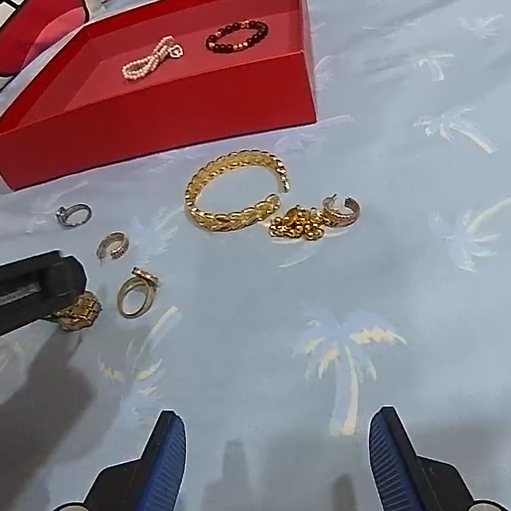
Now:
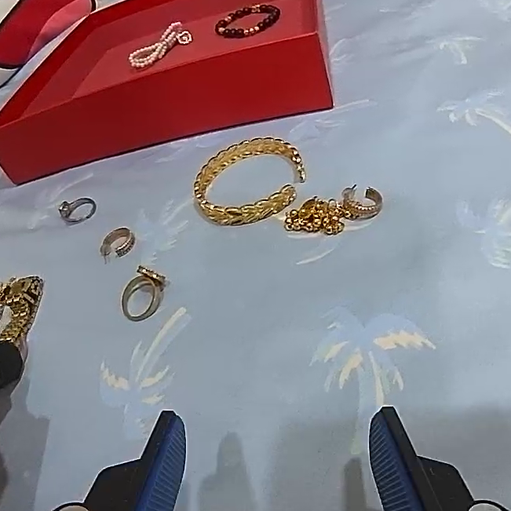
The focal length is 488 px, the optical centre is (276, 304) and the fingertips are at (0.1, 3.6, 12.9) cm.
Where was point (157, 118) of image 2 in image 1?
[148, 130]
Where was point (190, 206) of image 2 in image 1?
[181, 213]
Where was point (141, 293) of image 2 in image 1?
[135, 293]
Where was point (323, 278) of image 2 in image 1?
[304, 281]
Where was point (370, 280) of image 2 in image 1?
[347, 283]
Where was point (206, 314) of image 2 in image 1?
[196, 313]
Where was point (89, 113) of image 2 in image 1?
[84, 123]
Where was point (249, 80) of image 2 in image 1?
[236, 94]
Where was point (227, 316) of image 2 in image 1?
[215, 315]
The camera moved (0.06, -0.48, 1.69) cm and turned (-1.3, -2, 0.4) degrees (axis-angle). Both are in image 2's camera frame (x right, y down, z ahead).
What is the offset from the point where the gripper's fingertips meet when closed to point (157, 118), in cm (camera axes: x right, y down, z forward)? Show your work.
Same point in image 1: (148, 130)
Lens distortion: too large to triangulate
Depth ≈ 27.8 cm
Right of the camera ≈ -7.3 cm
Down from the camera ≈ -11.4 cm
Offset = (right, down, depth) − fingertips = (-7.3, -11.4, 27.8) − (0.1, 3.6, 12.9) = (-7.4, -15.0, 14.9) cm
Would closing now pinch that exact spot? no
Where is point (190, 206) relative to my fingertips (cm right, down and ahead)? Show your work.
Same point in image 1: (181, 213)
Lens distortion: small
Without the rotation = (181, 213) rotated by (1.3, 2, -0.4) degrees = (198, 203)
Parallax in x = 198 − 190 = 8 px, too small to triangulate
Depth ≈ 24.6 cm
Right of the camera ≈ -4.5 cm
Down from the camera ≈ -5.1 cm
Offset = (right, down, depth) − fingertips = (-4.5, -5.1, 24.6) − (0.1, 3.6, 12.9) = (-4.6, -8.7, 11.7) cm
Would closing now pinch that exact spot? no
